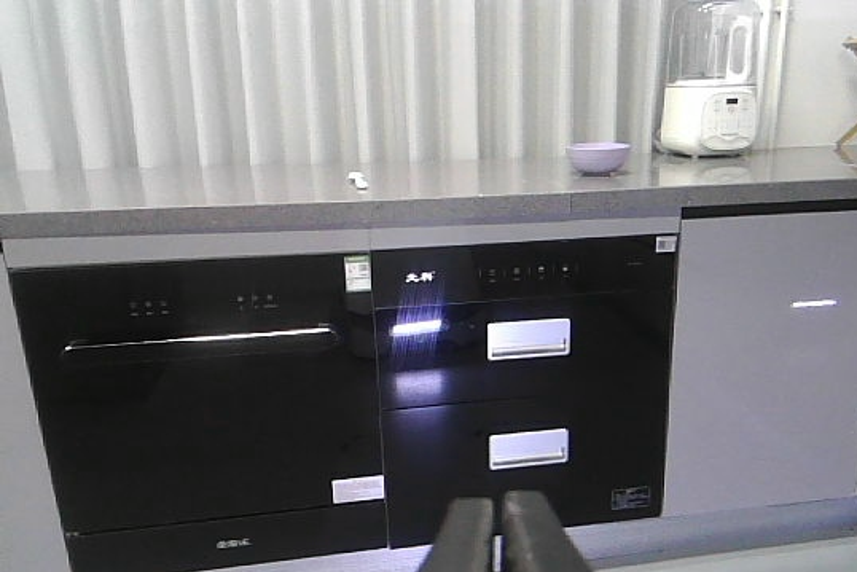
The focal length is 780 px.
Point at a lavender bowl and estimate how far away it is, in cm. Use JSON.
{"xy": [602, 158], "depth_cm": 157.4}
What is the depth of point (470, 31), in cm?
186.0
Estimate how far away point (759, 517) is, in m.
1.759
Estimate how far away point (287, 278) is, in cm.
137.3
